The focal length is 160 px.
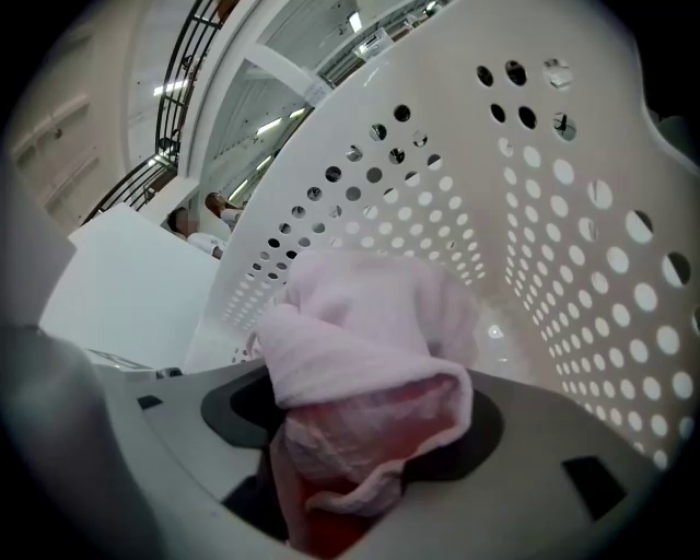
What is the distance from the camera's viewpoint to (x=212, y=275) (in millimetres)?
1006

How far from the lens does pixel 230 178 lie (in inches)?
144.30

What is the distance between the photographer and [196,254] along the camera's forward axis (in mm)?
962
